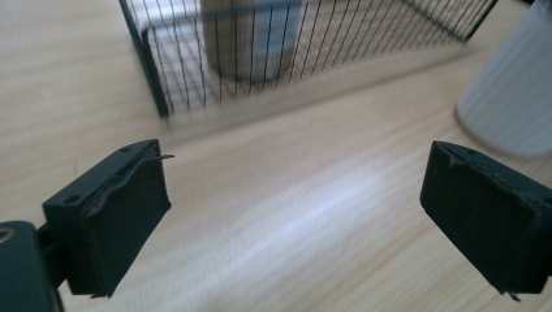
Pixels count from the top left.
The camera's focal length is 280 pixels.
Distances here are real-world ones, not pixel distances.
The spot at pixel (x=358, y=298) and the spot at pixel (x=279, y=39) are 20.0 centimetres apart.
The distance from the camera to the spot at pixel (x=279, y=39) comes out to 23.6 centimetres.
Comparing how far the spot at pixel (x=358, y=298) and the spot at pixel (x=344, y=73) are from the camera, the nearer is the spot at pixel (x=358, y=298).
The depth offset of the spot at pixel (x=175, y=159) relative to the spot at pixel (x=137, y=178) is 13.2 centimetres.
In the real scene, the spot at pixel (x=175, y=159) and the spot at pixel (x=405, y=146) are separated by 18.4 centimetres, point to point.
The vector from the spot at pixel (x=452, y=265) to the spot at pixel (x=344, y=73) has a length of 19.2 centimetres.
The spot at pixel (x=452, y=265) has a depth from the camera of 17.8 centimetres.
